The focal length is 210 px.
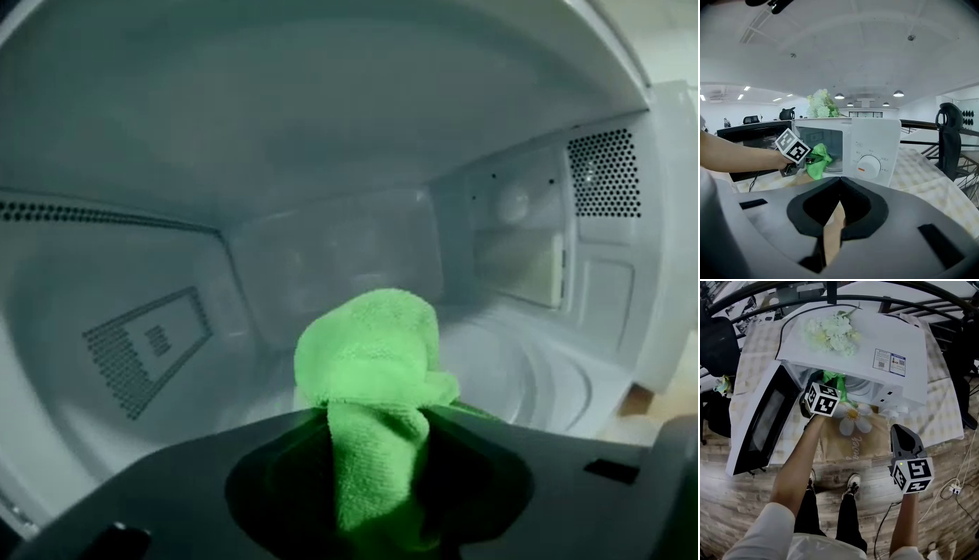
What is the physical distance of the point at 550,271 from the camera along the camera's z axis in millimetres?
141

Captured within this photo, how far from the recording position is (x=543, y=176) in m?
0.125

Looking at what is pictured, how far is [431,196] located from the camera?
0.286m

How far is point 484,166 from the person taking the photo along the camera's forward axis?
18.4 cm

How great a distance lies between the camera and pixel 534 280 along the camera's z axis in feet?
0.521

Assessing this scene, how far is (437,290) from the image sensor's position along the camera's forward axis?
0.316 metres

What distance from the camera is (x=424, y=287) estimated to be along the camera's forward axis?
1.036ft

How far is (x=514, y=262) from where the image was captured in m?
0.180

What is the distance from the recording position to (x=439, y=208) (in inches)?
10.98
